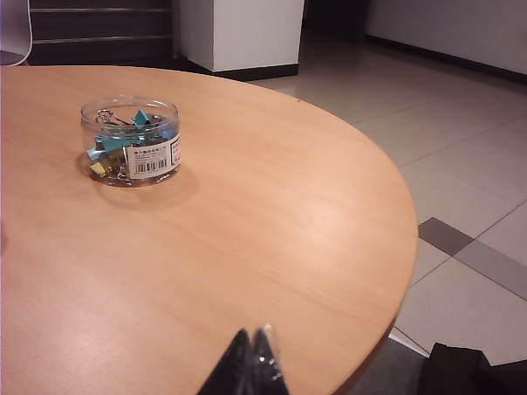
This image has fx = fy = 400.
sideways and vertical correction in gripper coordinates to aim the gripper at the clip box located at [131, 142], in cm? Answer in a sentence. To center the clip box located at [131, 142] on the tool axis, the gripper moves 15.3cm to the left and 9.3cm down.
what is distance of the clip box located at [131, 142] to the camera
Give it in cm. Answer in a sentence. In this image, the depth of the clip box located at [131, 142] is roughly 40.4cm.
